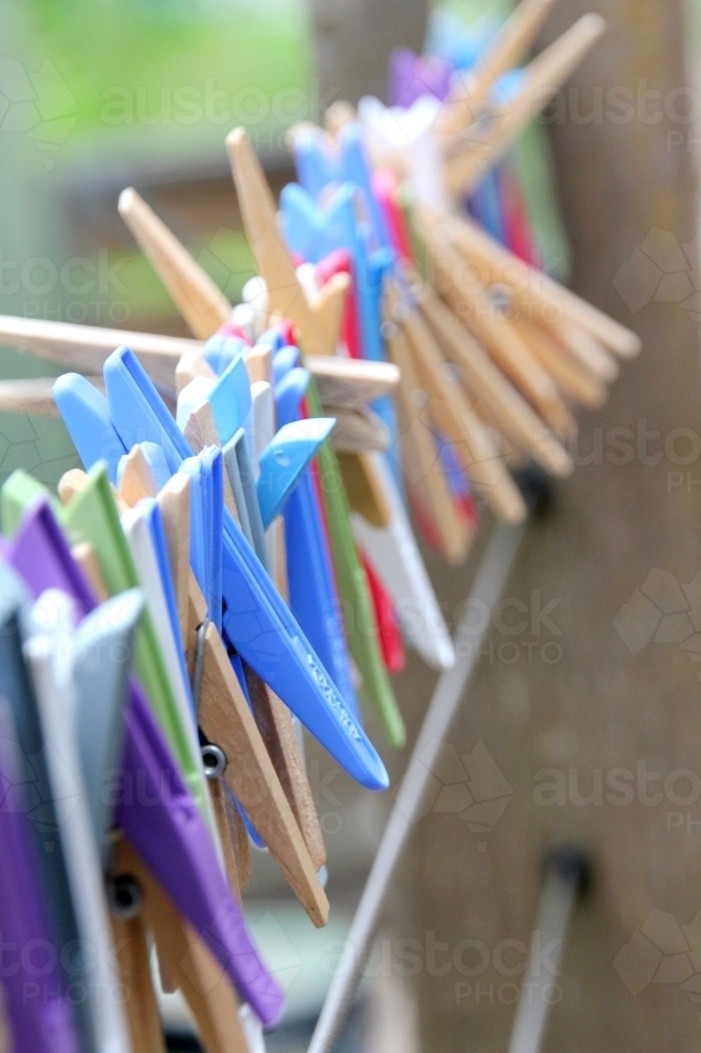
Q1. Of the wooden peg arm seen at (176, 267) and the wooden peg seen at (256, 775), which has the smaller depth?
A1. The wooden peg

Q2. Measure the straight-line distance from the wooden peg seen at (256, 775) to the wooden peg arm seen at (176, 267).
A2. 11.2 cm

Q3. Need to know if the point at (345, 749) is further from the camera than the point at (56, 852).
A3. Yes

